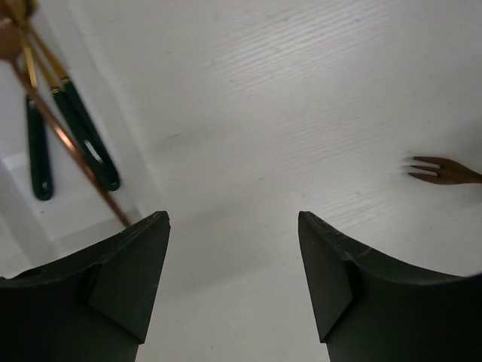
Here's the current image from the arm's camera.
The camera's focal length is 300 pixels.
In the pointing direction, the distance still to close between the jaws and the fork located at column 449, row 171 is 9.3 cm.
The TCP must translate sideways to align with the fork located at column 449, row 171, by 19.2 cm right.
